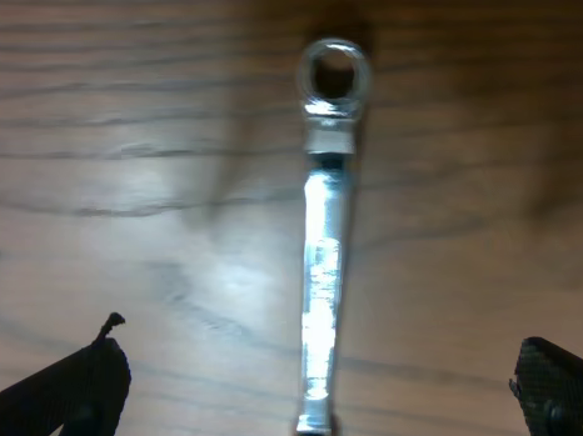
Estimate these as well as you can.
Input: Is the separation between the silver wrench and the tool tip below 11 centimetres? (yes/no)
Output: yes
